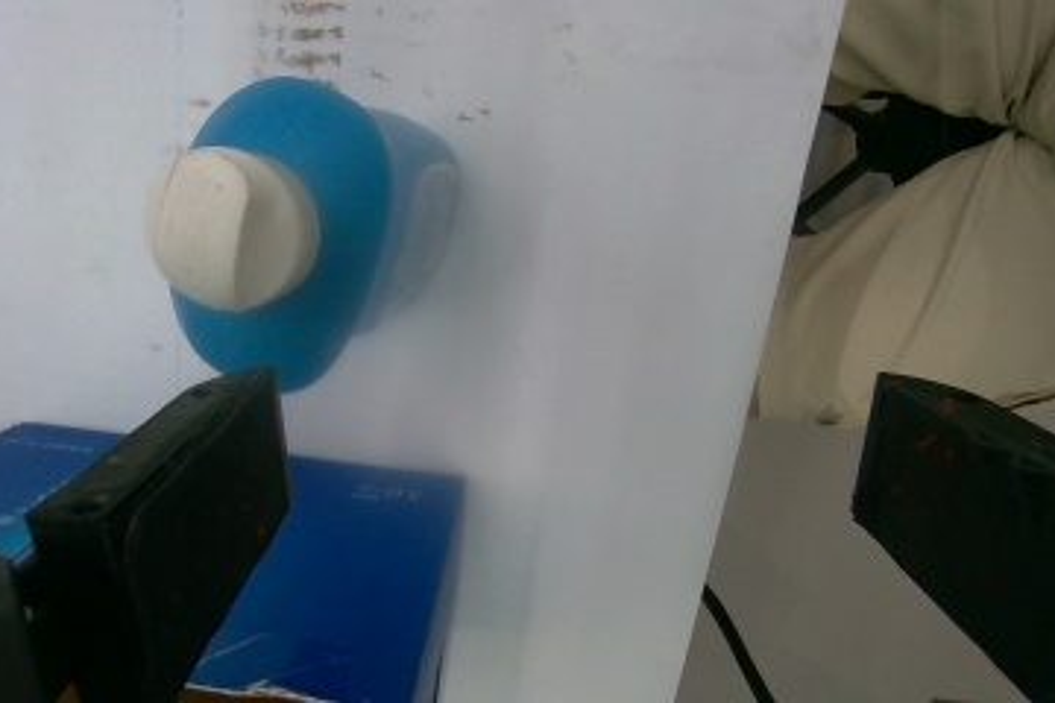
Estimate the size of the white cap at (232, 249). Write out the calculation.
True size ≈ 3.2 cm
Opposite edges: (232, 150), (232, 309)
Size in the image = 309 − 150 = 159 px
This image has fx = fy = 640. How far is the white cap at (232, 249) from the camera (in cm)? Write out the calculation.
Depth = focal length × true size ÷ size in the image = 640 × 3.2 ÷ 159 = 12.9 cm
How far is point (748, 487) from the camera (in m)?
1.034
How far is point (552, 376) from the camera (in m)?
0.338
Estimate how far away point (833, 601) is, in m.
1.084
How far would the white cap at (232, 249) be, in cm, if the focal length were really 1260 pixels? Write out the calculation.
Depth = focal length × true size ÷ size in the image = 1260 × 3.2 ÷ 159 = 25.4 cm
